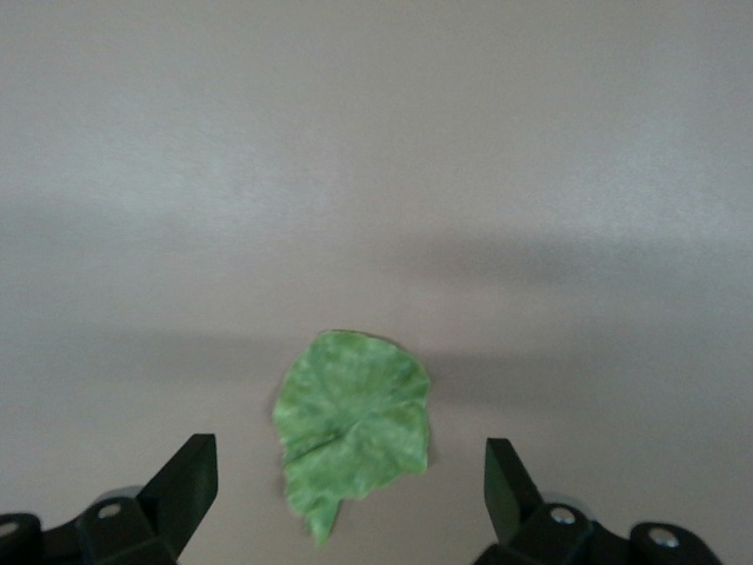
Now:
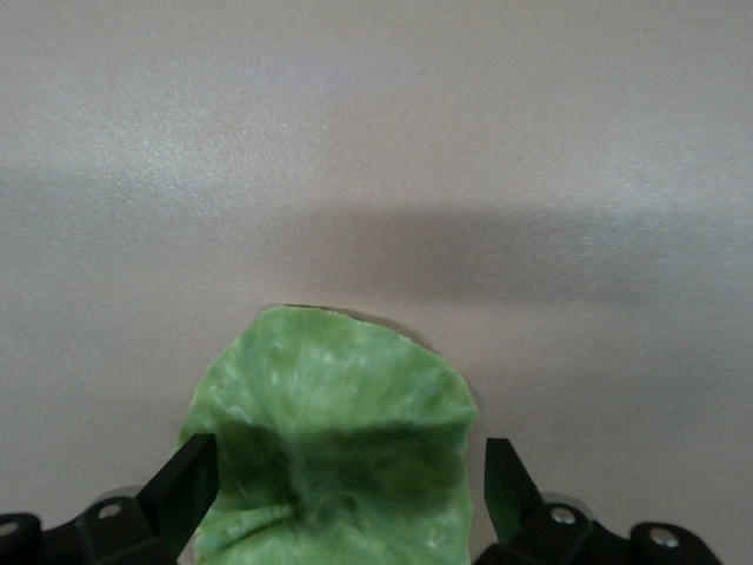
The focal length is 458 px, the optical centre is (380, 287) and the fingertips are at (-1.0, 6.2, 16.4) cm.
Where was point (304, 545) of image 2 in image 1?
[343, 451]
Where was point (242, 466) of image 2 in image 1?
[311, 413]
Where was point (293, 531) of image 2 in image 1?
[337, 444]
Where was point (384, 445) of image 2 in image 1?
[382, 400]
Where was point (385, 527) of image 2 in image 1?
[383, 442]
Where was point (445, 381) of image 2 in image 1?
[413, 368]
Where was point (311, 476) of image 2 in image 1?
[346, 416]
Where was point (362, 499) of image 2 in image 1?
[372, 428]
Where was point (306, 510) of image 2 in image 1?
[344, 433]
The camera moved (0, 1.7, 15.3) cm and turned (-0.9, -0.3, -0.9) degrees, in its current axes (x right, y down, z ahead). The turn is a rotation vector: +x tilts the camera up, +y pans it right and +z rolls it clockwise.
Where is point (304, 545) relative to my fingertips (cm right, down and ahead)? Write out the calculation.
Same point in image 1: (343, 451)
Lens distortion: small
Without the rotation = (343, 451) rotated by (0.9, 0.3, 0.9) degrees = (343, 442)
Parallax in y = 442 − 545 = -103 px
Pixels from centre = 442 − 287 = 155 px
Depth = (focal length × move down − pixels from centre × move ahead) ÷ parallax = (458 × 1.7 − 155 × 15.3) ÷ (-103) = (778.6 − 2371.5) ÷ (-103) = -1592.9 ÷ (-103) = 15.5 cm
Right of the camera = (x − centre x) × depth ÷ focal length = (304 − 380) × 15.5 ÷ 458 = -2.6 cm
Down from the camera = (y − centre y) × depth ÷ focal length = (545 − 287) × 15.5 ÷ 458 = 8.7 cm
From the fingertips = (right, down, depth) − fingertips = (-2.6, 8.7, 15.5) − (-1.0, 6.2, 16.4) = (-1.6, 2.5, -0.9) cm
Would closing now pinch that exact spot? no
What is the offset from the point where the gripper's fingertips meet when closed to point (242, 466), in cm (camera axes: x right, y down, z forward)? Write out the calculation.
Same point in image 1: (311, 413)
Lens distortion: small
Without the rotation = (311, 413) rotated by (0.9, 0.3, 0.9) degrees = (312, 404)
Parallax in x = 312 − 242 = 70 px
Pixels from centre = 312 − 380 = -68 px
Depth = (focal length × move right − pixels from centre × move ahead) ÷ parallax = (458 × 0 − (-68) × 15.3) ÷ 70 = (0 − (-1040.4)) ÷ 70 = 1040.4 ÷ 70 = 14.9 cm
Right of the camera = (x − centre x) × depth ÷ focal length = (242 − 380) × 14.9 ÷ 458 = -4.5 cm
Down from the camera = (y − centre y) × depth ÷ focal length = (466 − 287) × 14.9 ÷ 458 = 5.8 cm
From the fingertips = (right, down, depth) − fingertips = (-4.5, 5.8, 14.9) − (-1.0, 6.2, 16.4) = (-3.5, -0.4, -1.5) cm
Would closing now pinch that exact spot? maybe
